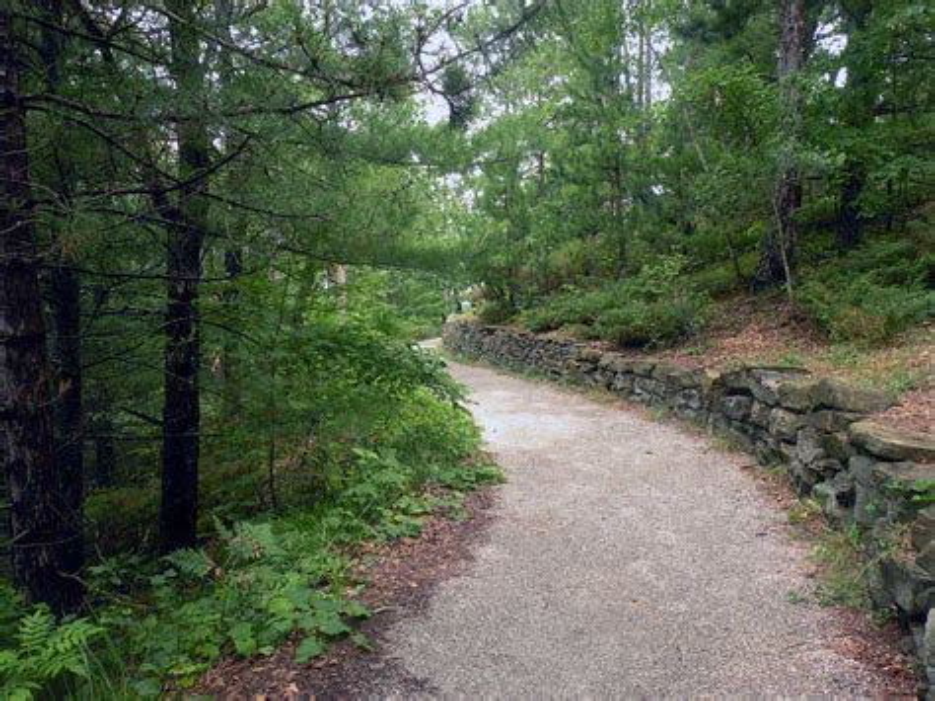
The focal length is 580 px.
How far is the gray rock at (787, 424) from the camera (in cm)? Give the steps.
Endpoints: (769, 414), (801, 425)
Actual span ≈ 29.1 cm
Apparent span = √((801 - 769)² + (425 - 414)²) = 34 px
Depth = focal length × actual span / apparent span = 580 × 29.1 / 34 = 496.4 cm
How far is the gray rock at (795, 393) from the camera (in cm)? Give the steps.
Endpoints: (778, 395), (812, 395)
Actual span ≈ 28.8 cm
Apparent span = 812 - 778 = 34 px
Depth = focal length × actual span / apparent span = 580 × 28.8 / 34 = 491.3 cm
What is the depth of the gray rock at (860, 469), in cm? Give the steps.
Endpoints: (863, 455), (863, 484)
Actual span ≈ 18.4 cm
Apparent span = 484 - 455 = 29 px
Depth = focal length × actual span / apparent span = 580 × 18.4 / 29 = 368.0 cm
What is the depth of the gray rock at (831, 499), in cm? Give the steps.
Endpoints: (842, 470), (842, 522)
Actual span ≈ 34.8 cm
Apparent span = 522 - 470 = 52 px
Depth = focal length × actual span / apparent span = 580 × 34.8 / 52 = 388.2 cm
